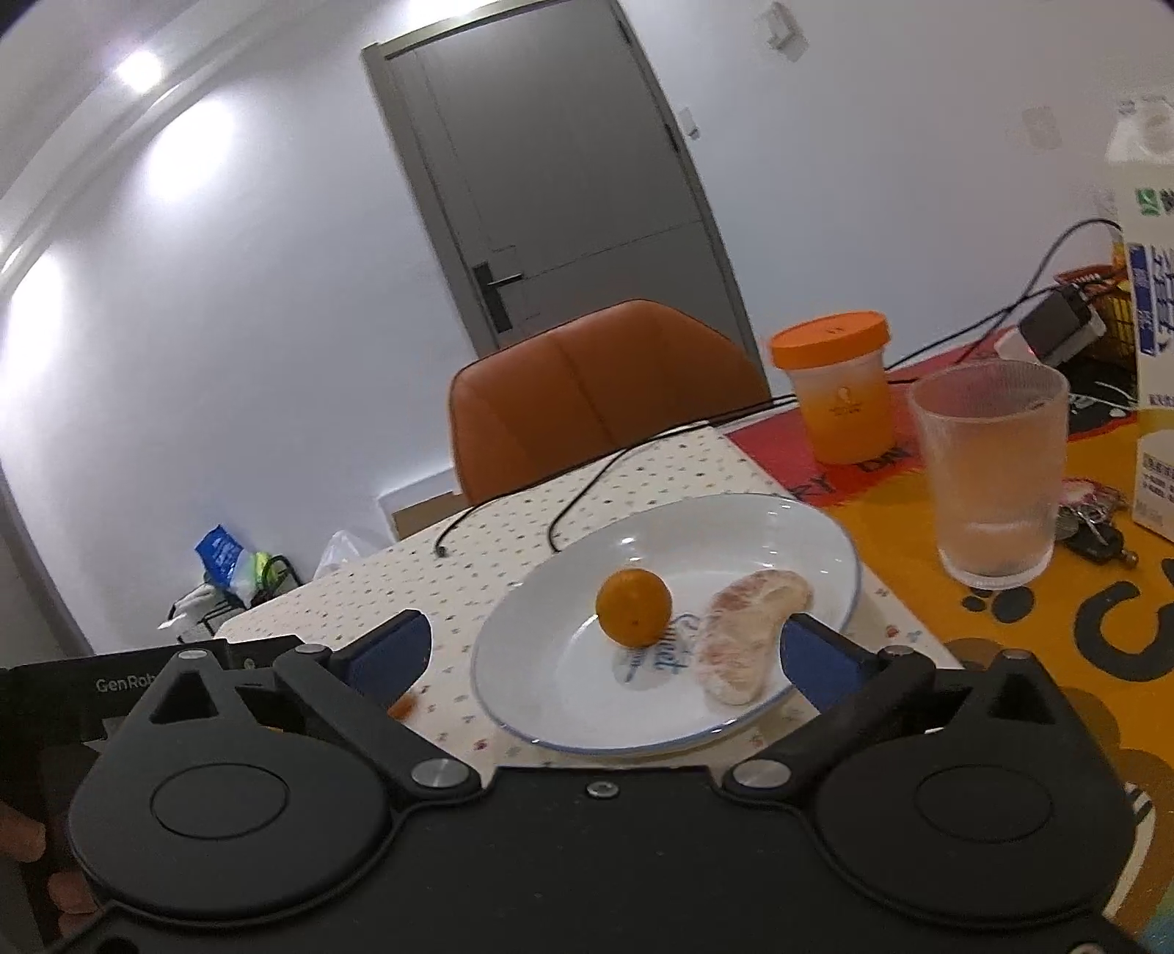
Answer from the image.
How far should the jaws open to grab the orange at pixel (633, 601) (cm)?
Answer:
4.0 centimeters
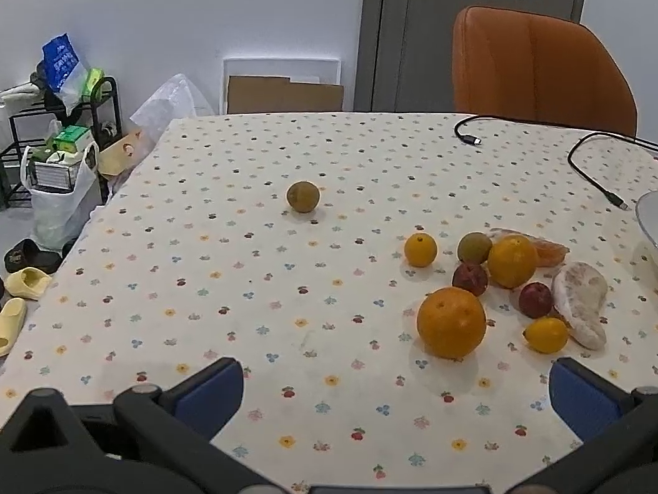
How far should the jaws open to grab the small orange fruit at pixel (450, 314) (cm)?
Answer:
4.0 centimeters
